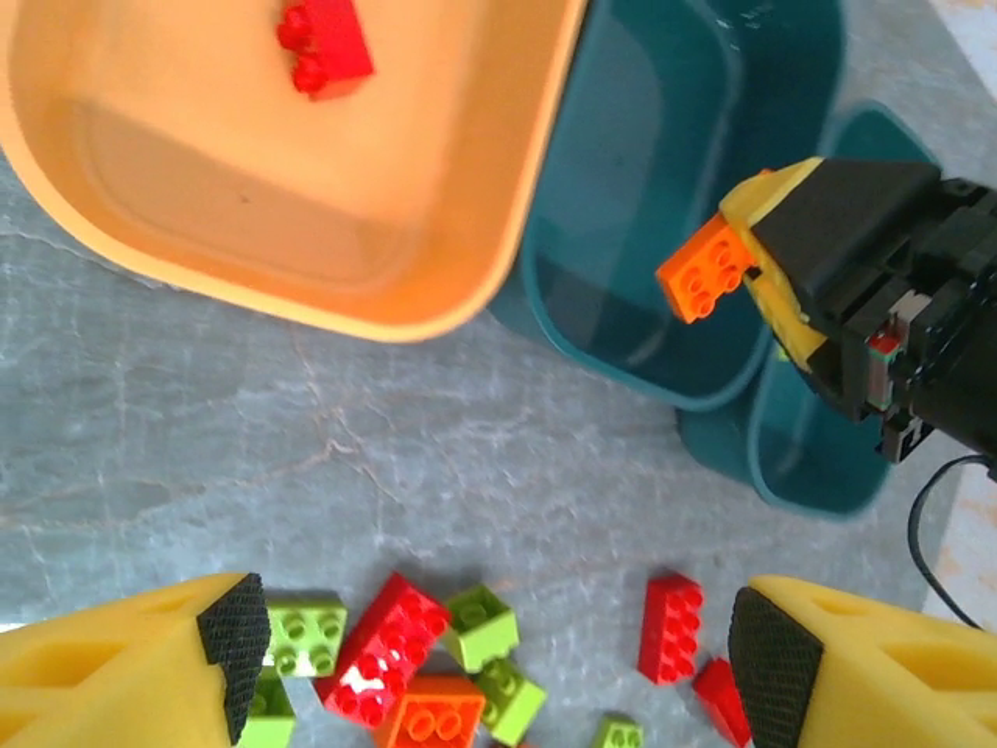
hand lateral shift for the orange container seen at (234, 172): left: 10.4 cm
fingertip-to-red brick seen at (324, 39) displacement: left: 6.4 cm; up: 8.5 cm; forward: 18.0 cm
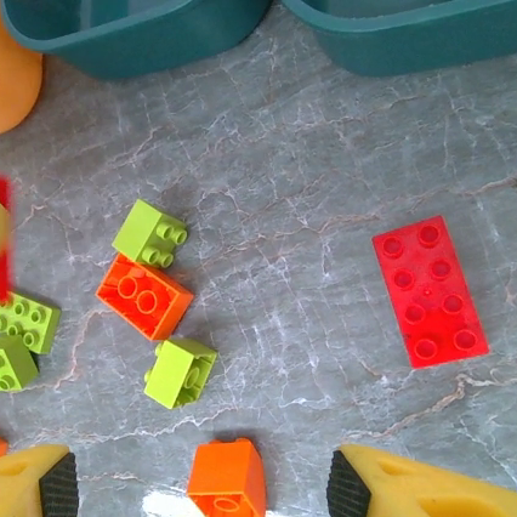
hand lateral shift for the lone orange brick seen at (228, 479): right: 1.4 cm
